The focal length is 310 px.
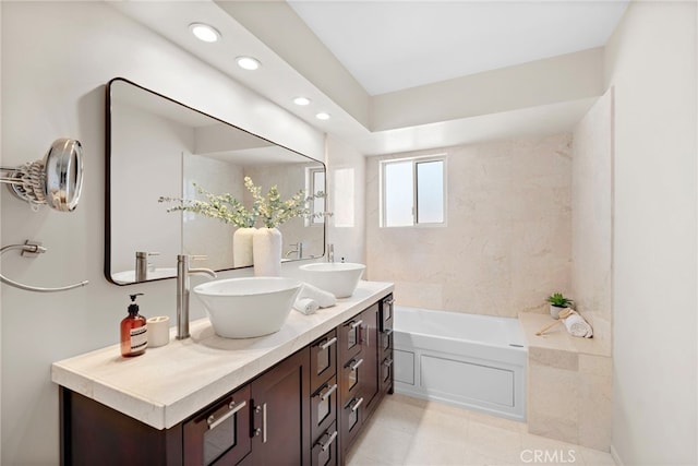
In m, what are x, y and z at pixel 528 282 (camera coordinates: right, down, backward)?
(1.71, 0.47, -2.96)

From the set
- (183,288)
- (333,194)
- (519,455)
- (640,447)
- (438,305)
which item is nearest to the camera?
(183,288)

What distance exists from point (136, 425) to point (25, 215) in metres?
0.73

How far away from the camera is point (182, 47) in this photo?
57.3 inches

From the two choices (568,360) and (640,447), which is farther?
(568,360)

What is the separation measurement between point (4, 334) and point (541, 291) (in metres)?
3.47

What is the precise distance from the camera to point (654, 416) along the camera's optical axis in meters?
1.38

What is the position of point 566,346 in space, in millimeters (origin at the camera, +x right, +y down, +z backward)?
(1467, 765, -2092)

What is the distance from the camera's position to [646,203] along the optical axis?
57.0 inches

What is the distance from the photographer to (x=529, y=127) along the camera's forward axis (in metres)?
2.62

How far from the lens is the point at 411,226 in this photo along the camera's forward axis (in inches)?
136

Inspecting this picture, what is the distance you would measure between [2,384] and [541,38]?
9.72 feet

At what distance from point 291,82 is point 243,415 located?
169 cm

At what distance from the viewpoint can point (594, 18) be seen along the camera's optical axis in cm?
175

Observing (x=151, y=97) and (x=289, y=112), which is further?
(x=289, y=112)

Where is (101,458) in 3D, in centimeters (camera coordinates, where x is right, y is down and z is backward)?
(-76, 69, -95)

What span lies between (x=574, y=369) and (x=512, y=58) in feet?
6.97

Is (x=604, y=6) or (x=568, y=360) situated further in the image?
(x=568, y=360)

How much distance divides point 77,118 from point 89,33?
0.32 meters

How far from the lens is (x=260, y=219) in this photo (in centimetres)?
190

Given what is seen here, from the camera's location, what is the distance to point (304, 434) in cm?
136

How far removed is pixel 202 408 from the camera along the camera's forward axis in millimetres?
908

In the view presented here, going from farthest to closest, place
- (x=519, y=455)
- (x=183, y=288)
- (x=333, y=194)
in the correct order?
(x=333, y=194), (x=519, y=455), (x=183, y=288)
